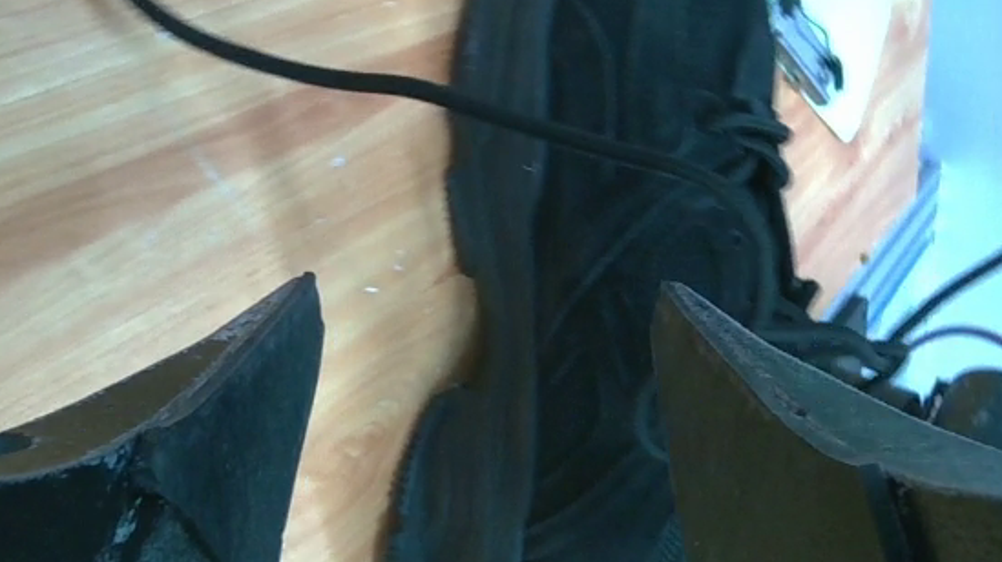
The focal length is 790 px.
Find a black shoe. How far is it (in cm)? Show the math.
Pixel: (617, 44)
Edges: (451, 214), (793, 261)
Size in pixels = √((793 - 451)² + (261 - 214)²) = 345 px
Physical size ≈ 9.9 cm
Depth = focal length · physical size / size in pixels = 790 · 9.9 / 345 = 22.7 cm
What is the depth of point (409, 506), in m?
0.244
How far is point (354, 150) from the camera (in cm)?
21.5
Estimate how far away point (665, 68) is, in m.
0.206
